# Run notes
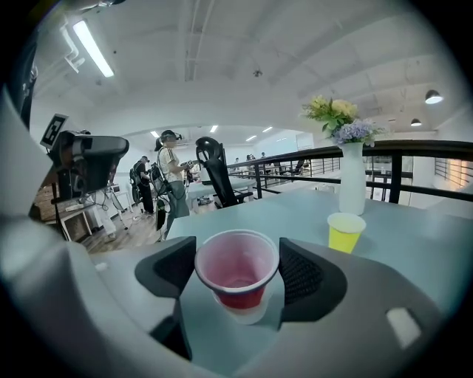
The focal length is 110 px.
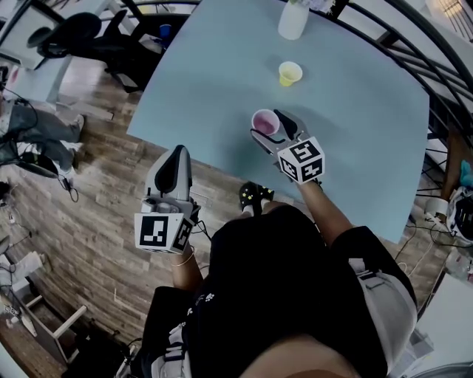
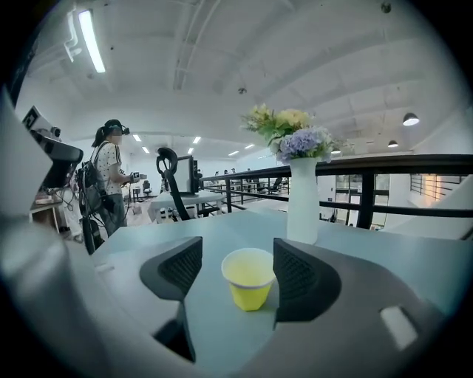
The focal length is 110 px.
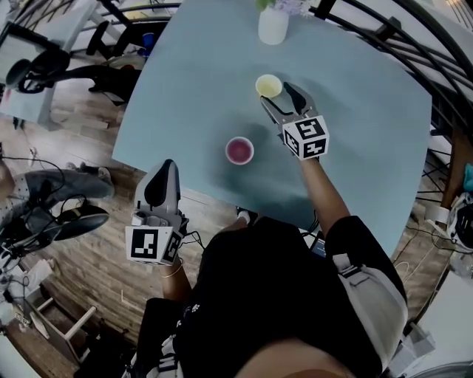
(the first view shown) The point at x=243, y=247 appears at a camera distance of 0.09 m.
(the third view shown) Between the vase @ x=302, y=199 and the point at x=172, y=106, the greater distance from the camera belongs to the point at x=172, y=106.
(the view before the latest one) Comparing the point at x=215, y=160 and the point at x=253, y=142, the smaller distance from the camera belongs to the point at x=253, y=142.
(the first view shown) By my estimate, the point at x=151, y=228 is 2.03 m from the camera.
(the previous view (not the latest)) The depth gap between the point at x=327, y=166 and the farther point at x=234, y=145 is 4.74 m.
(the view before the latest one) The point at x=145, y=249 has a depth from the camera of 0.25 m.
